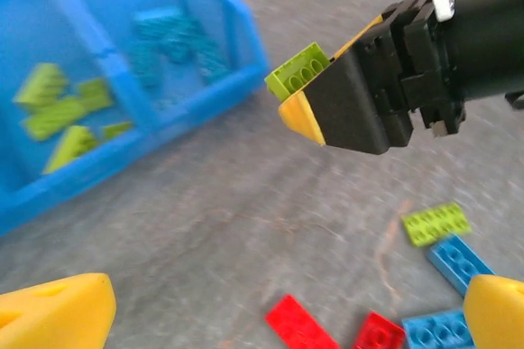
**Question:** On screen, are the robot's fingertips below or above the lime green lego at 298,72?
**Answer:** In the photo, the robot's fingertips are below the lime green lego at 298,72.

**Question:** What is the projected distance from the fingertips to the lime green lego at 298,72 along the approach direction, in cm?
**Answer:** The lime green lego at 298,72 is 17.4cm ahead.

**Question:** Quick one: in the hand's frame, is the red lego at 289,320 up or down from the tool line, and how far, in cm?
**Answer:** Go 19.3cm down.

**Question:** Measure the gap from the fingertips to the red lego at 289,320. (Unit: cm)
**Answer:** approx 24.5cm

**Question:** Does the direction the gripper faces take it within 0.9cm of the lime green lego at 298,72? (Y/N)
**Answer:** N

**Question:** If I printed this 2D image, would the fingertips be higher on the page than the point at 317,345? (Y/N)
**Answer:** Y.

